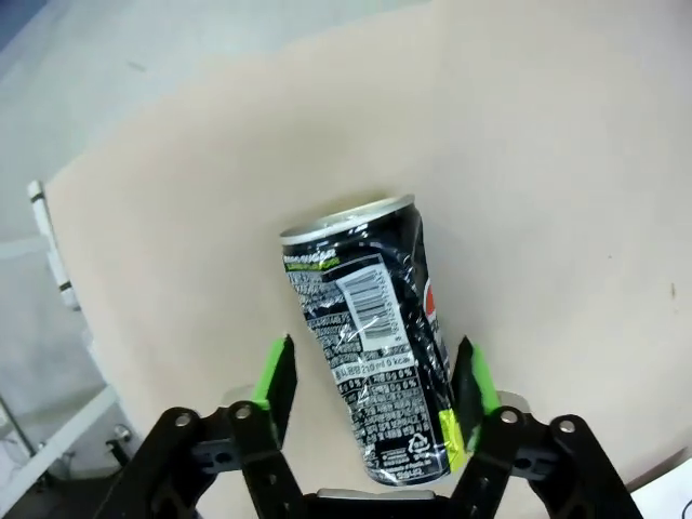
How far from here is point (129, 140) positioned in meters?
0.170

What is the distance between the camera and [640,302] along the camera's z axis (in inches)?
6.50

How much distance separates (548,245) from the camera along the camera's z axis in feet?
0.538

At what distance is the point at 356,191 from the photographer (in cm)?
16.7

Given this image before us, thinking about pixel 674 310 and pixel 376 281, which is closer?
pixel 376 281

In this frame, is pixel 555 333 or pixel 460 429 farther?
pixel 555 333

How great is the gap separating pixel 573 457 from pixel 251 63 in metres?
0.190

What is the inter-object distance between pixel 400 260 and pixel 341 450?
126 millimetres

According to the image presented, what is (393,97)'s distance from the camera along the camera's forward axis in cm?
15.6

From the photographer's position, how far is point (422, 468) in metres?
0.141

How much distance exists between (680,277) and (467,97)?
0.154 meters

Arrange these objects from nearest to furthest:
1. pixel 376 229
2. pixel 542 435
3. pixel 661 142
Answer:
pixel 542 435 → pixel 376 229 → pixel 661 142

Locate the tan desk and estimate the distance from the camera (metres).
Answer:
(541, 163), 0.156 metres

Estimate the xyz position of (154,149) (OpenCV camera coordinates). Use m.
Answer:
(-0.094, -0.056, 0.170)

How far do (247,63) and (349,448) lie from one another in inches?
7.90

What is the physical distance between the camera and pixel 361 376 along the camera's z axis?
138 millimetres

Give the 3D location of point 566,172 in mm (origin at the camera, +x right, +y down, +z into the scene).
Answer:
(100, -42, 156)

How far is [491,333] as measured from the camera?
176 millimetres
